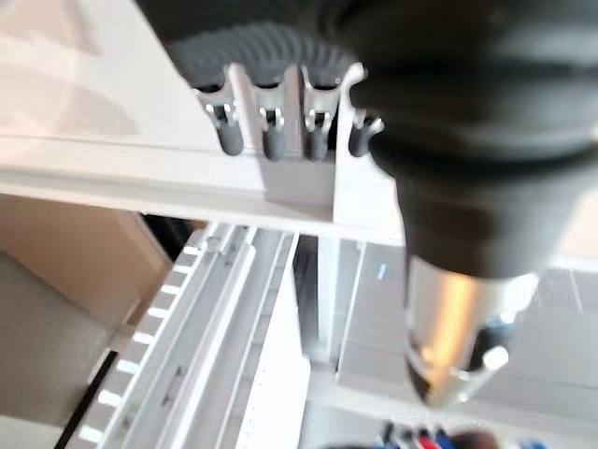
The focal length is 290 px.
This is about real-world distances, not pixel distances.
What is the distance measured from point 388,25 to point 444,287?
0.05 metres

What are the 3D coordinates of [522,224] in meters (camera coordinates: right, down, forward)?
(0.039, -0.003, 0.053)

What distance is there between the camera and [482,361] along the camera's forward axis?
0.245 ft

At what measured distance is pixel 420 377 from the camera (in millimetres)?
89

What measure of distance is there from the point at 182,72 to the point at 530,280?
0.338 feet

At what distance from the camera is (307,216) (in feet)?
0.88

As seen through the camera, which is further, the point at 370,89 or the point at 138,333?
the point at 138,333

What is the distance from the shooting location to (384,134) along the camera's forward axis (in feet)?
0.21

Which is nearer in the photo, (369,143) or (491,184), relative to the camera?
(491,184)

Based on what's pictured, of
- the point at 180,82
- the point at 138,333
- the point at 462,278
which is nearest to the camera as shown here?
the point at 462,278

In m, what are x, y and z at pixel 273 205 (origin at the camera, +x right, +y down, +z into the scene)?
(-0.031, -0.035, 0.282)

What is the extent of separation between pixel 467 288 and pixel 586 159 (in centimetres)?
3.0

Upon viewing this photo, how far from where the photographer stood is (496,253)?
0.06 meters

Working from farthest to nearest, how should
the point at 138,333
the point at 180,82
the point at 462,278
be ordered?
1. the point at 138,333
2. the point at 180,82
3. the point at 462,278

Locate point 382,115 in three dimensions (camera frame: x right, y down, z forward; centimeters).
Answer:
(1.6, -2.6, 6.0)

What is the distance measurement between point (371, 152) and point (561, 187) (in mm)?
37

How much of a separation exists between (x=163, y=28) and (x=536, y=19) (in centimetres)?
7.1

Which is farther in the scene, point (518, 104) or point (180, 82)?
point (180, 82)

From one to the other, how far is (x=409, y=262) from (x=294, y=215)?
20.3 centimetres

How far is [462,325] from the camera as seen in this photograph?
0.229 feet

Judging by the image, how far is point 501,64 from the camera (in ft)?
0.14

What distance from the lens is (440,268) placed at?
6.5cm

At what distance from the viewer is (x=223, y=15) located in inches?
2.37
